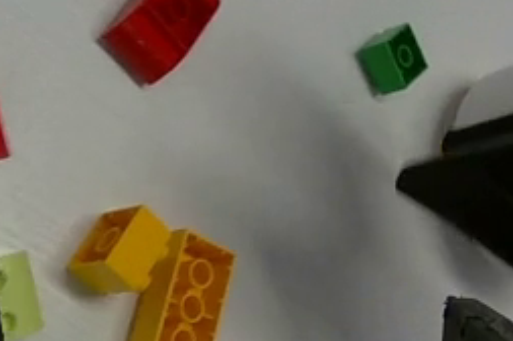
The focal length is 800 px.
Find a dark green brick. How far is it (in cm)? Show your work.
Pixel: (390, 55)
Edge pixels: (381, 35), (404, 87)
Size in the image = sqrt((404 - 381)**2 + (87 - 35)**2) = 57 px
Physical size ~ 3.4 cm
Depth = focal length * physical size / size in the image = 800 * 3.4 / 57 = 47.7 cm
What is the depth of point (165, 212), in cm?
37.7
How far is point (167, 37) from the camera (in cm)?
36.1
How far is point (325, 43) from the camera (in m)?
0.468
